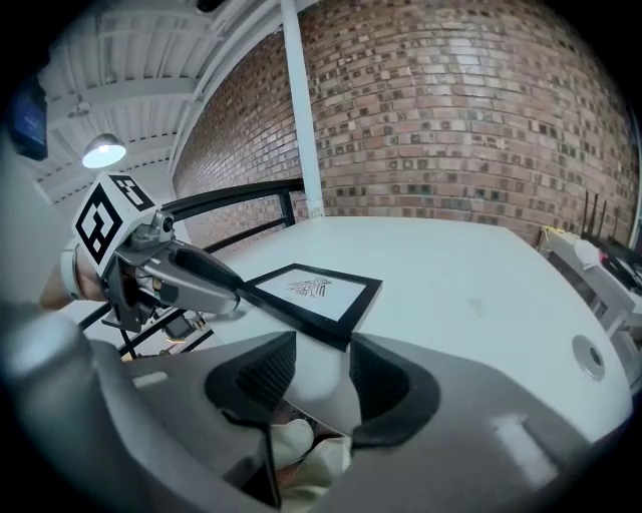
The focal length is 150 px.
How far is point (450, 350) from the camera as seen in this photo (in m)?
0.101

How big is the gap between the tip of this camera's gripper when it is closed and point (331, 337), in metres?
0.018

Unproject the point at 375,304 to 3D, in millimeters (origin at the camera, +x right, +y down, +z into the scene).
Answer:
(62, 52, 166)

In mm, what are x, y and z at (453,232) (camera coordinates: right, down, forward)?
(365, -72, 339)

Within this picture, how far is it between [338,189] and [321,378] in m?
0.925

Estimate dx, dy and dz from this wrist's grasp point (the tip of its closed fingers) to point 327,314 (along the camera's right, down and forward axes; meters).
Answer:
(0.012, -0.005, 0.022)

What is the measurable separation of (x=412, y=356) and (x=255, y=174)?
1.528 metres

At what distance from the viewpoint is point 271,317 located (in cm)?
16.5

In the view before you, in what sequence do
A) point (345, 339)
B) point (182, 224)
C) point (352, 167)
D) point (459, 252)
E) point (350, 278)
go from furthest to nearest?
point (182, 224) > point (352, 167) > point (459, 252) > point (350, 278) > point (345, 339)

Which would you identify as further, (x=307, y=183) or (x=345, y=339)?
(x=307, y=183)

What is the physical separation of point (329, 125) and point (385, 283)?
93.9 cm

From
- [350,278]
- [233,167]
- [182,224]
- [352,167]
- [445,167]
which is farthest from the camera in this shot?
[182,224]

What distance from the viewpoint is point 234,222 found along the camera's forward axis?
1755 mm

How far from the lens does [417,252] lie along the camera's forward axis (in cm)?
27.3

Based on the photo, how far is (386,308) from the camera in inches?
6.56

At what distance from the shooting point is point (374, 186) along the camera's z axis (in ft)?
2.447

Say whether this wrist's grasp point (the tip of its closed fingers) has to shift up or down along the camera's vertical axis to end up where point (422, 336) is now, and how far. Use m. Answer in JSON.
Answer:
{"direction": "down", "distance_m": 0.023}

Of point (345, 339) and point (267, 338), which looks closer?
point (267, 338)

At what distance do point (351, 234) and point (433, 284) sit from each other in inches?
10.19

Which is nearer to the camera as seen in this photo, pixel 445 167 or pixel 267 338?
pixel 267 338

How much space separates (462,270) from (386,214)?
648 millimetres

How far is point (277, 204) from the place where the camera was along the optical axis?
1.206m

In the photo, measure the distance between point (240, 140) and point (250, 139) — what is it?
175mm

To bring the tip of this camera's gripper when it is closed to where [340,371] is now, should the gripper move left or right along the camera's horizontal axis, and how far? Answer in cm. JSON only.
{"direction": "right", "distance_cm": 2.3}

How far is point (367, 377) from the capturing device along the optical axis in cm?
7.4

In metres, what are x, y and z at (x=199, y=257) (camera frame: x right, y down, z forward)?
(-0.158, -0.003, 0.164)

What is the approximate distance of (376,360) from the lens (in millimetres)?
68
